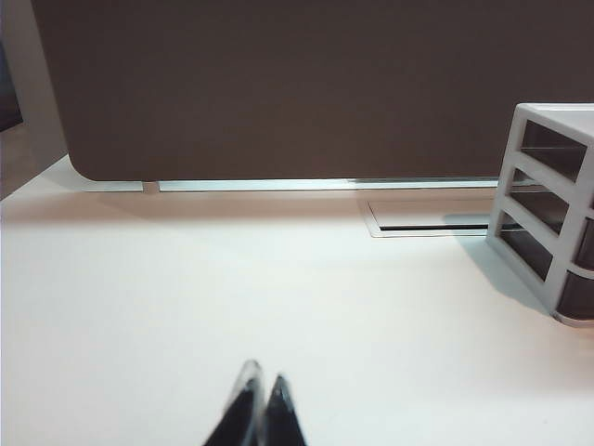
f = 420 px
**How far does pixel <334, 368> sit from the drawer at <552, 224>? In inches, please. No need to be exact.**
Around 9 inches, point to point.

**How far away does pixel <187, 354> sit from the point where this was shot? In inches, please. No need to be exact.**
Depth: 13 inches.

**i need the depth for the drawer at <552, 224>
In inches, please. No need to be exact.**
The drawer at <552, 224> sits about 15 inches away.

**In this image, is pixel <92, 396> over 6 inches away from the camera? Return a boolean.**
True

